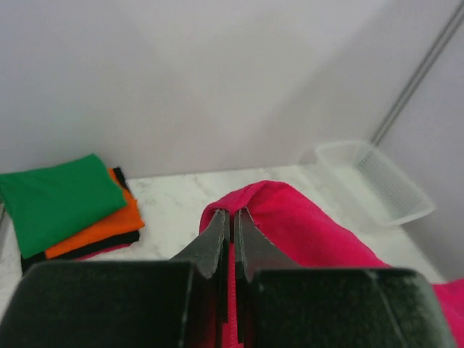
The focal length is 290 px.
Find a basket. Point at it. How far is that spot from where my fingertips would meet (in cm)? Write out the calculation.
Where the fingertips would meet: at (232, 210), depth ≈ 14.9 cm
Basket: at (370, 186), depth ≈ 103.1 cm
Ahead = object depth − fingertip depth = 103.1 − 14.9 = 88.2 cm
Right of the fingertips ≈ 49.1 cm
Down from the fingertips ≈ 2.4 cm
Straight-line distance = √(ahead² + right² + down²) = √(88.2² + 49.1² + 2.4²) = 101.0 cm
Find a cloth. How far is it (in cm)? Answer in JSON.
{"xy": [54, 202], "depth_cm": 59.3}
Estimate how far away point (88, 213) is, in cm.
58.8
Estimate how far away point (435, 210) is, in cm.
88.1
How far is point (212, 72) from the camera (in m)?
0.683
